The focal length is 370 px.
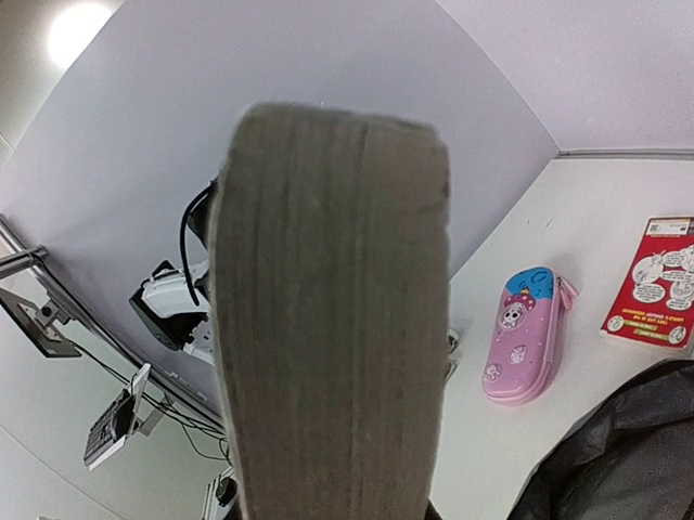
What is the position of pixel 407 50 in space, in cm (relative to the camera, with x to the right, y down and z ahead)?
(14.4, -44.7, 70.1)

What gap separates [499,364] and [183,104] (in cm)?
72.6

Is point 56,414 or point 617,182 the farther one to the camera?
point 56,414

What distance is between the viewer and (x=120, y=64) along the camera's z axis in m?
0.622

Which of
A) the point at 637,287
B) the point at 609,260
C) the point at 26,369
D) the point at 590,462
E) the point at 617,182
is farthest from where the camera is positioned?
the point at 26,369

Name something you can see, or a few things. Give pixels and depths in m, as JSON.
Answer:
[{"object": "comic book", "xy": [651, 282], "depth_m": 0.350}, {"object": "pencil case", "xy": [527, 336], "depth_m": 0.453}, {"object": "bag", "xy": [619, 455], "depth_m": 0.249}]

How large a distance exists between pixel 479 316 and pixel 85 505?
1.930m

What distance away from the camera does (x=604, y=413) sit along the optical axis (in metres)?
0.256

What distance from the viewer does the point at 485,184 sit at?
78.6 cm

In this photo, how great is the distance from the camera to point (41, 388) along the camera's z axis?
1.118 metres

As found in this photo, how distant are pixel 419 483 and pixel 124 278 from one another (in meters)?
0.822

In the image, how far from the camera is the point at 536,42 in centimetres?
56.6

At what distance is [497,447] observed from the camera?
40.0cm

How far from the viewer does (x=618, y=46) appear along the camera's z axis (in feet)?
1.346

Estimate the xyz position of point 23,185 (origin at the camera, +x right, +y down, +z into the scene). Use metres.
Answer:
(-0.732, -0.173, 0.639)

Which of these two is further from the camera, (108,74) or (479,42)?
(479,42)

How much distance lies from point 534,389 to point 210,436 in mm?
761

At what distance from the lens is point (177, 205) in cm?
70.4
